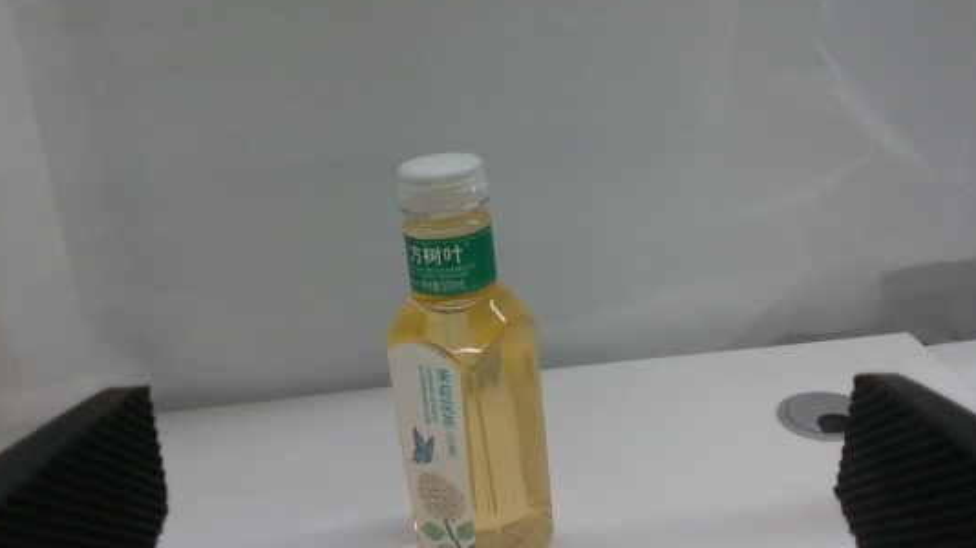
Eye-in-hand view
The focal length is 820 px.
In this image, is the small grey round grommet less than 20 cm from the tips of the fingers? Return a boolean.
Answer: False
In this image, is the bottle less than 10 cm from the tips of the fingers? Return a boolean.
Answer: False
